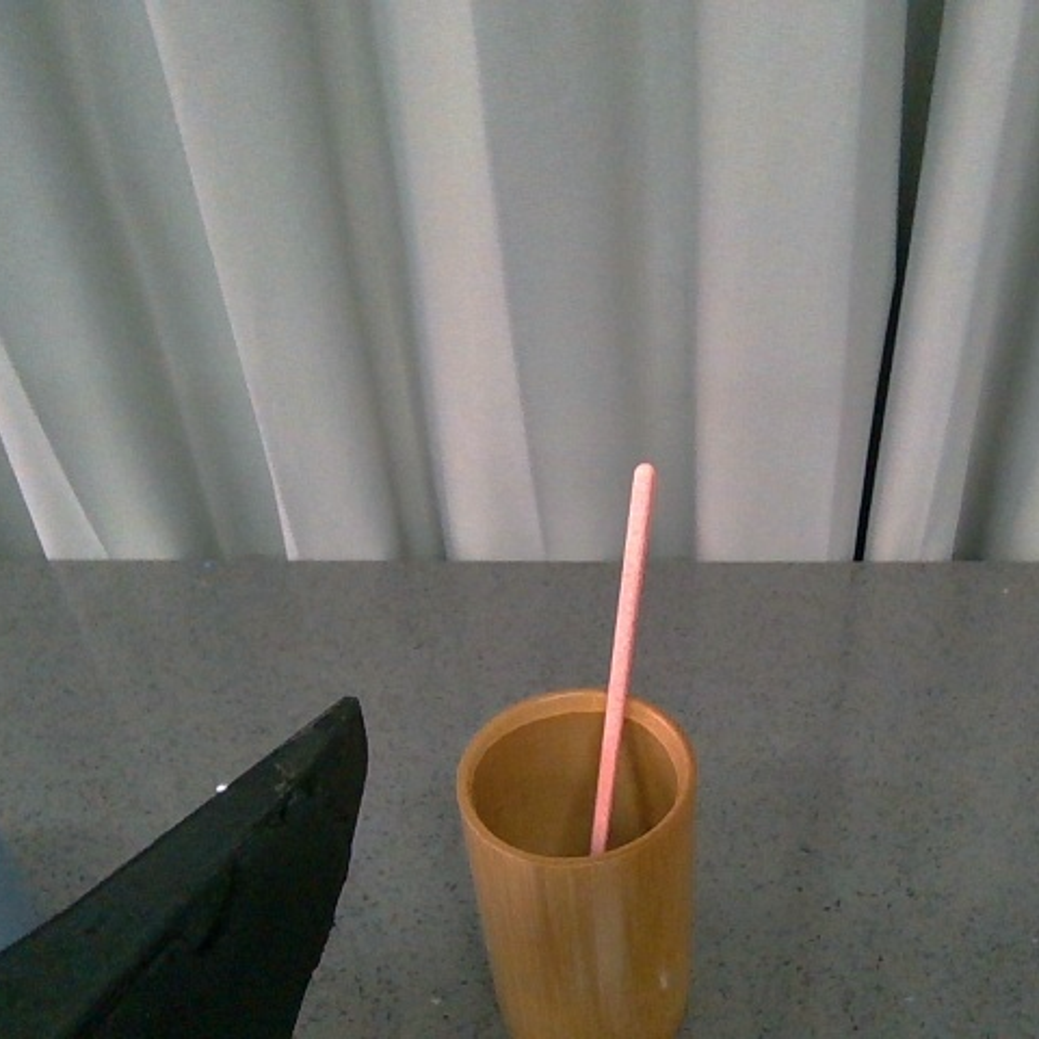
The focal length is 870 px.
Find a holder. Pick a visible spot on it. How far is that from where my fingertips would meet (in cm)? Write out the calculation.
Where the fingertips would meet: pixel (700, 723), depth ≈ 10.0 cm
Holder: pixel (579, 910), depth ≈ 27.3 cm
Forward = object depth − fingertip depth = 27.3 − 10.0 = 17.3 cm
Right of the fingertips ≈ -2.5 cm
Down from the fingertips ≈ 9.9 cm
Straight-line distance = √(forward² + right² + down²) = √(17.3² + (-2.5)² + 9.9²) = 20.1 cm
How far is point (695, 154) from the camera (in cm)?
52.0
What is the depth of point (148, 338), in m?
0.624
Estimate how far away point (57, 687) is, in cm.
55.1
